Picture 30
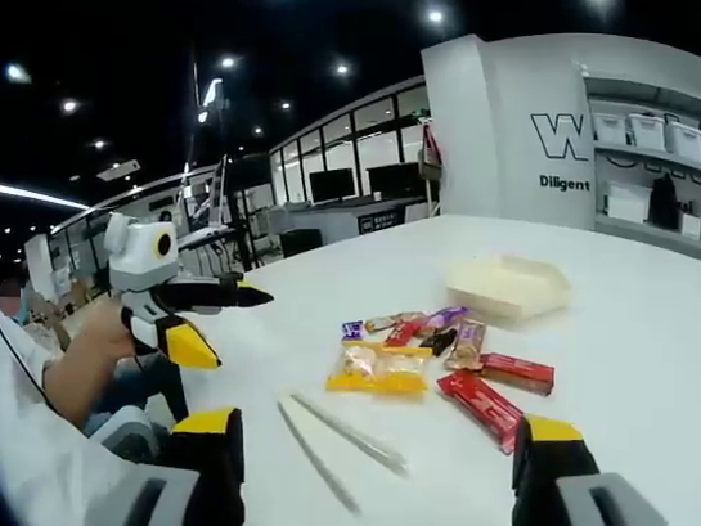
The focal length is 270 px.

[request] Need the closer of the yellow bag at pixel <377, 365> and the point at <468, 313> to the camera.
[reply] yellow bag at pixel <377, 365>
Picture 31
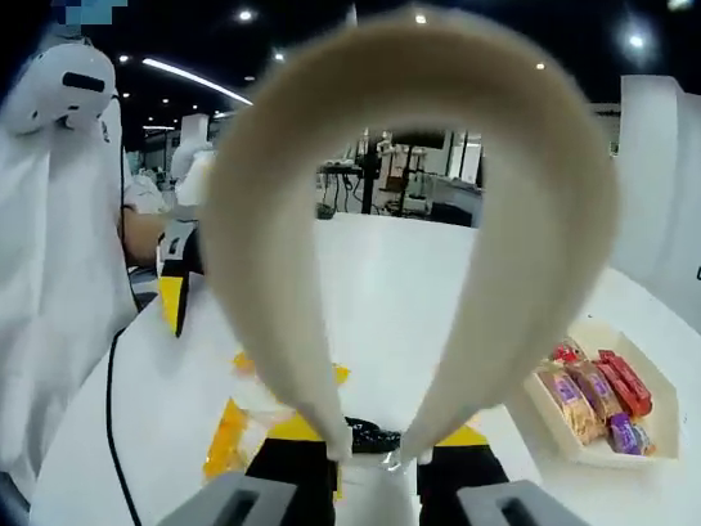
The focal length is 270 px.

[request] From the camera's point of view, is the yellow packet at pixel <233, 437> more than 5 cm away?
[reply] yes
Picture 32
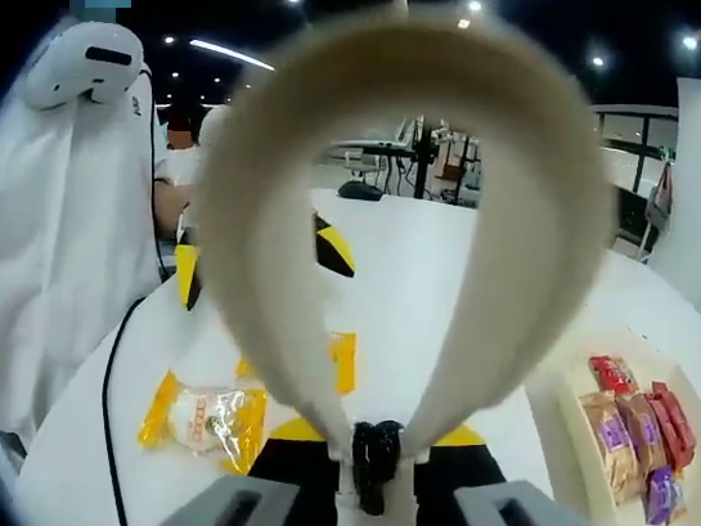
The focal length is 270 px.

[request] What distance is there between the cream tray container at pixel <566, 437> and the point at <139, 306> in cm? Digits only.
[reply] 36.6
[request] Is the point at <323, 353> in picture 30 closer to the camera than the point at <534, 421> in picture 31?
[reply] no
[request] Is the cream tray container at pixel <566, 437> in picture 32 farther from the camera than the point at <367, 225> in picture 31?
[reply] no
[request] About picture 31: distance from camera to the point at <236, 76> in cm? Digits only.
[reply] 392.0
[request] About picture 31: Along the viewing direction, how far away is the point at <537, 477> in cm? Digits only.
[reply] 9.5
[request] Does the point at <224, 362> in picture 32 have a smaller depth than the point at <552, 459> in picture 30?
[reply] no
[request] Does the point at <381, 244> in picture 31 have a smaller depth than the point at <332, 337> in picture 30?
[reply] no
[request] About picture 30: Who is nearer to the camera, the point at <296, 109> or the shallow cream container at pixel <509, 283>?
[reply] shallow cream container at pixel <509, 283>
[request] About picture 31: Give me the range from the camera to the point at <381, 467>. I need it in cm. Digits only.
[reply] 11.5
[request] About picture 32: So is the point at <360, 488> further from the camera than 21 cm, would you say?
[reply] no
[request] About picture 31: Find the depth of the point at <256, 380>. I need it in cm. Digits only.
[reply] 16.9
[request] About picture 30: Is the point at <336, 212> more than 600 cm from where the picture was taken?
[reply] no
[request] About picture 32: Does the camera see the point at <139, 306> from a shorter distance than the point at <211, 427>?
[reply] no
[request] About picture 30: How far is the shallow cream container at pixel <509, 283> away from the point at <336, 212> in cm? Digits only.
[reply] 229.7
